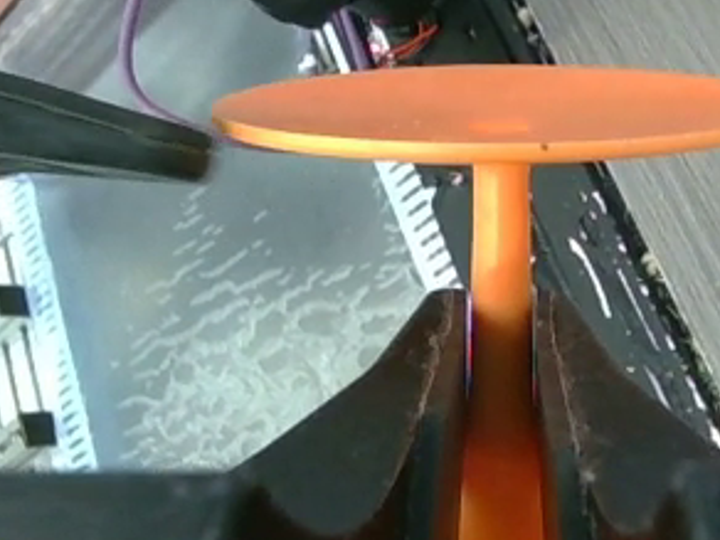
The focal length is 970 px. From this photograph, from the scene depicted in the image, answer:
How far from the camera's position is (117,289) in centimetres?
79.6

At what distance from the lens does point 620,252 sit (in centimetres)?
51.2

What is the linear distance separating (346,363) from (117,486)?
599mm

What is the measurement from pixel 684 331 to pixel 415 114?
399 mm

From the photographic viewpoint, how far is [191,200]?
29.37 inches

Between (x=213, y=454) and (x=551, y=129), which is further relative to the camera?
(x=213, y=454)

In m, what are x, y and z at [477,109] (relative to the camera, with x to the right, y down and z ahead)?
(0.016, -0.022, 0.131)

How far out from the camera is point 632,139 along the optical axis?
11.2 cm

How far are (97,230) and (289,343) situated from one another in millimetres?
239

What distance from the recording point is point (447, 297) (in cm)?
14.0

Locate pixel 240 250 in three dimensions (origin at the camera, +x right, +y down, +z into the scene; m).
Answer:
(-0.082, -0.015, 0.706)

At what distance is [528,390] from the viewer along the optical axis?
128 millimetres

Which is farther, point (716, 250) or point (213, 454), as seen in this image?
point (213, 454)

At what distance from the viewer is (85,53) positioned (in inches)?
33.82

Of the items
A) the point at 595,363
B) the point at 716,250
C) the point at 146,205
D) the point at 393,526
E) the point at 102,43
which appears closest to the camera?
the point at 393,526

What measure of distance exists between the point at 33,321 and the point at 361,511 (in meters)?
0.843

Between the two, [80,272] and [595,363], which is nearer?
[595,363]

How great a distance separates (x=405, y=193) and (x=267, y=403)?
176mm

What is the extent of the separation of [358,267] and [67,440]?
0.323 meters

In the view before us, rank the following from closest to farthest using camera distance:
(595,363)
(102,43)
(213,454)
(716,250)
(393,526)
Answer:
(393,526), (595,363), (716,250), (213,454), (102,43)

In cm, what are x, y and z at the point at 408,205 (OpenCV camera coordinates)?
(3.1, -4.0, 60.8)

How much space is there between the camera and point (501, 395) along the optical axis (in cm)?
12.8

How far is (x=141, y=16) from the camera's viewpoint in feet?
2.676
